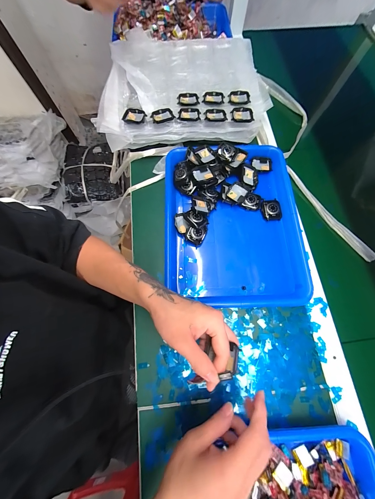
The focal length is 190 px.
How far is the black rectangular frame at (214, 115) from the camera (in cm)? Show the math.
Edge pixels: (205, 115), (226, 115)
Actual span ≈ 4.5 cm
Apparent span = 226 - 205 = 21 px
Depth = focal length · actual span / apparent span = 190 · 4.5 / 21 = 40.7 cm
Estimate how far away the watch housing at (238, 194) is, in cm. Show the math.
Edge pixels: (228, 188), (244, 199)
Actual span ≈ 3.9 cm
Apparent span = √((244 - 228)² + (199 - 188)²) = 19 px
Depth = focal length · actual span / apparent span = 190 · 3.9 / 19 = 39.0 cm
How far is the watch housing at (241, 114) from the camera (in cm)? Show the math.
Edge pixels: (231, 114), (253, 114)
Actual span ≈ 4.7 cm
Apparent span = 253 - 231 = 22 px
Depth = focal length · actual span / apparent span = 190 · 4.7 / 22 = 40.6 cm
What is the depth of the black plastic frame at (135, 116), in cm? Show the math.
Edge pixels: (122, 116), (146, 116)
Actual span ≈ 5.1 cm
Apparent span = 146 - 122 = 24 px
Depth = focal length · actual span / apparent span = 190 · 5.1 / 24 = 40.4 cm
